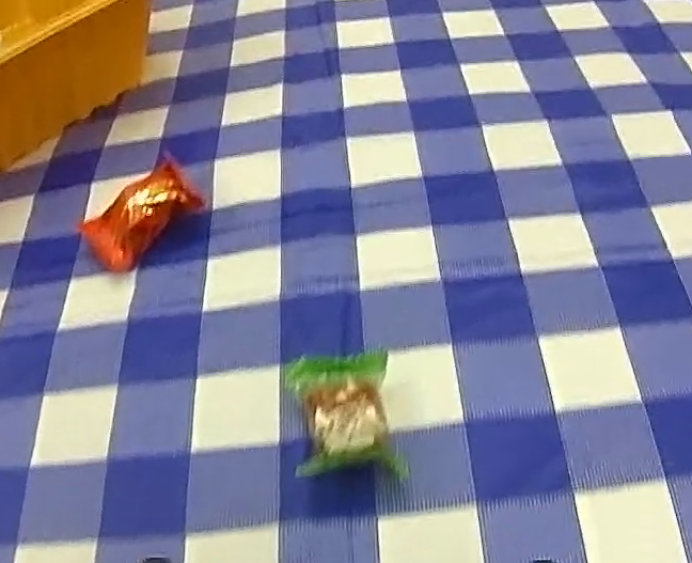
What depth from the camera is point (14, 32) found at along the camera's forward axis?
0.467m

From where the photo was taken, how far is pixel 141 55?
14.83 inches

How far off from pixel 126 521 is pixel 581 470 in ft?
0.433

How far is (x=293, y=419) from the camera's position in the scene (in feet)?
0.779

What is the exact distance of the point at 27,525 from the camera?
222mm

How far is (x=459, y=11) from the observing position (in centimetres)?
40.2

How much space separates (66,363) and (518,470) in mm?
156

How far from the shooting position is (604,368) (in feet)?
0.775

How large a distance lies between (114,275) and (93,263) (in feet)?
0.044

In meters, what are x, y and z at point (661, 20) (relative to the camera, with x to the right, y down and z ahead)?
(0.162, -0.139, 0.379)

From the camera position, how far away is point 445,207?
293 millimetres

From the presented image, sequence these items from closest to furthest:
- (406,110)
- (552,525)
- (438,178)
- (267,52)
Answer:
(552,525), (438,178), (406,110), (267,52)

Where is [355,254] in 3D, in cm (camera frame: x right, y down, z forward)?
(0.3, -0.9, 28.2)

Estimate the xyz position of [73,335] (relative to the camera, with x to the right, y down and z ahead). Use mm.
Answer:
(-97, 18, 273)

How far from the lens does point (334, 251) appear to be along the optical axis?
0.284 meters

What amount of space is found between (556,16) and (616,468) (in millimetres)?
262

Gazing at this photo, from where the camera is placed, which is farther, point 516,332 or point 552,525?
point 516,332

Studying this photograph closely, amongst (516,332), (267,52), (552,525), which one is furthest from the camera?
(267,52)

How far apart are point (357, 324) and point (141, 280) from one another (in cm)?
8.5

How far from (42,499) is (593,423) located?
0.169 meters

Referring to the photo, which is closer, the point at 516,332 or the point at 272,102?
the point at 516,332

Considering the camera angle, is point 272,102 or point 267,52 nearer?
point 272,102

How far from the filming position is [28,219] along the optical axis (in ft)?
1.057
